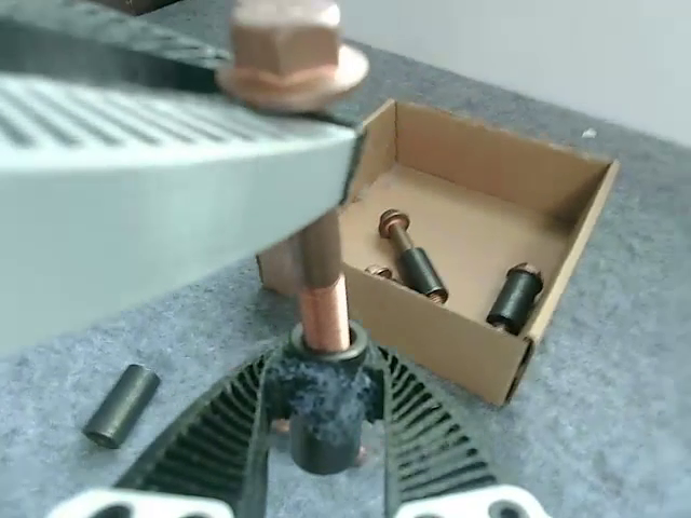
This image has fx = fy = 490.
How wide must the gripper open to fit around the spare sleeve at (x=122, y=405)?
Around 1.9 cm, I'd say.

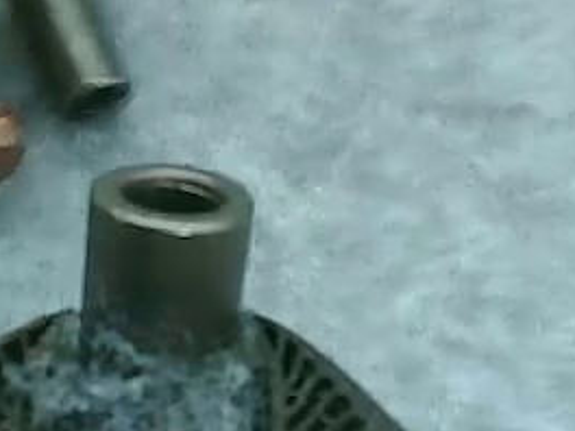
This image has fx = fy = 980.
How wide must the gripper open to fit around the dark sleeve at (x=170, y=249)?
Around 1.7 cm, I'd say.

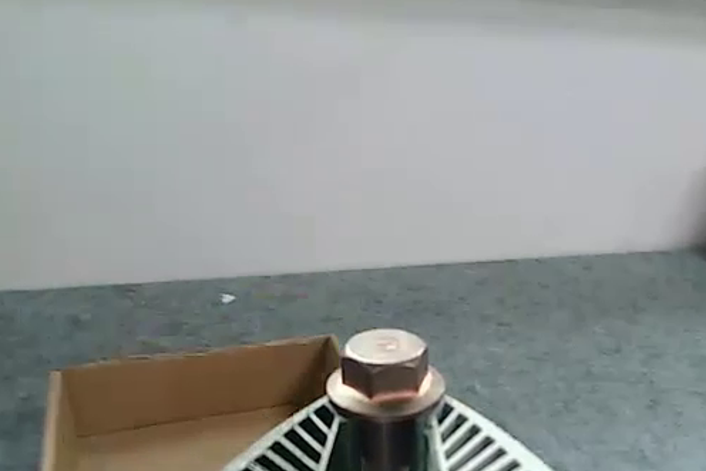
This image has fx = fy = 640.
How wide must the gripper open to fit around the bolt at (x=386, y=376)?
Around 1.5 cm, I'd say.

